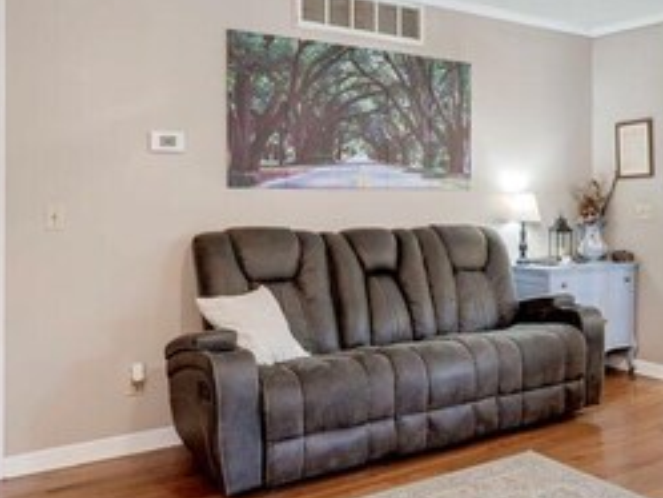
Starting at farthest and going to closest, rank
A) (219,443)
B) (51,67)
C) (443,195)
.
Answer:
(443,195), (51,67), (219,443)

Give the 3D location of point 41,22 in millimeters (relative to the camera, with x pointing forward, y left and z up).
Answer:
(3969, 1281, 1059)

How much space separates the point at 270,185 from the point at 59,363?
1.33 metres

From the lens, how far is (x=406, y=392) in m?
3.70

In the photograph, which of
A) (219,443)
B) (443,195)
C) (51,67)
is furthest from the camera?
(443,195)

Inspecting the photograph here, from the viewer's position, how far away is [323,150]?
4612 millimetres

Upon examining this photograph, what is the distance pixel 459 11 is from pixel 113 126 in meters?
2.25

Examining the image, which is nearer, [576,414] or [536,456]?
[536,456]

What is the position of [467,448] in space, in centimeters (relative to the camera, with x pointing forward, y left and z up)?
(389, -70, -100)

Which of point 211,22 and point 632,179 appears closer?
point 211,22

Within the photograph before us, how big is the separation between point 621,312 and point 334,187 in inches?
85.4

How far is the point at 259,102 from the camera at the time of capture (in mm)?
4430

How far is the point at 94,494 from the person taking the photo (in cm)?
370

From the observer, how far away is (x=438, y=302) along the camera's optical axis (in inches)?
175

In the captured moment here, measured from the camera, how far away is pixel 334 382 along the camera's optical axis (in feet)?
11.7

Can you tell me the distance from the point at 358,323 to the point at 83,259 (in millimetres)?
1343

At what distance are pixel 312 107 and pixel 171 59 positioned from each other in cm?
78

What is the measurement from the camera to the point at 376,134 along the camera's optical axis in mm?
4737

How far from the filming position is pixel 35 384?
4037mm

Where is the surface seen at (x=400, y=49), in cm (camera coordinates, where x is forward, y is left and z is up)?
(479, -45, 124)

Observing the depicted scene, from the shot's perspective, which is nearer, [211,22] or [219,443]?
[219,443]

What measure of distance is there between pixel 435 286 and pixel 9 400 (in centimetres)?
211

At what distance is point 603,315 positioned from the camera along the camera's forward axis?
180 inches
